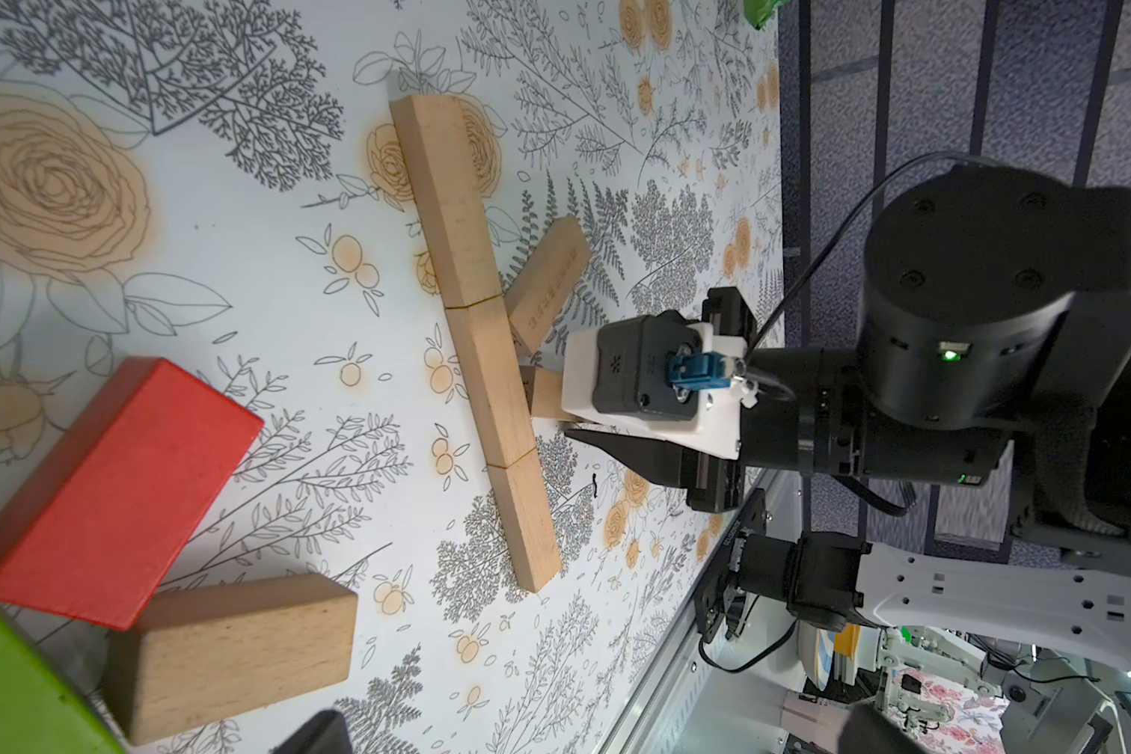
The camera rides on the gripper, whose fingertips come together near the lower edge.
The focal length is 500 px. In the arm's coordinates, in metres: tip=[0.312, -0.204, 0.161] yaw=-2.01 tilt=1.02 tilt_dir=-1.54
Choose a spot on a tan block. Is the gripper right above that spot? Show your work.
Tan block: pixel (223, 649)
Where the gripper would land: (293, 601)
Offset right in the image ≈ -0.020 m
Offset up in the image ≈ -0.007 m
Image right, in the arm's axes = (cos(yaw), sin(yaw)) = (cos(-2.01), sin(-2.01)) = (-0.425, -0.905)
Image up, in the arm's axes = (-sin(yaw), cos(yaw)) = (0.905, -0.425)
Move = offset right × image right + offset up × image up = -0.020 × (-0.425, -0.905) + (-0.007) × (0.905, -0.425) = (0.002, 0.021) m
New position = tip + move = (0.312, -0.204) + (0.002, 0.021) = (0.314, -0.183) m
Distance to move = √(0.002² + 0.021²) = 0.021 m
Lined up (within 0.02 m)? 0.021 ≥ 0.02, so no
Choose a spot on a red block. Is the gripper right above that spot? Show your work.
Red block: pixel (78, 550)
Where the gripper would land: (293, 601)
Offset right in the image ≈ -0.048 m
Offset up in the image ≈ 0.026 m
Image right, in the arm's axes = (cos(yaw), sin(yaw)) = (cos(-2.01), sin(-2.01)) = (-0.425, -0.905)
Image up, in the arm's axes = (-sin(yaw), cos(yaw)) = (0.905, -0.425)
Move = offset right × image right + offset up × image up = -0.048 × (-0.425, -0.905) + 0.026 × (0.905, -0.425) = (0.044, 0.032) m
New position = tip + move = (0.312, -0.204) + (0.044, 0.032) = (0.356, -0.172) m
Distance to move = √(0.044² + 0.032²) = 0.054 m
Lined up (within 0.02 m)? 0.054 ≥ 0.02, so no
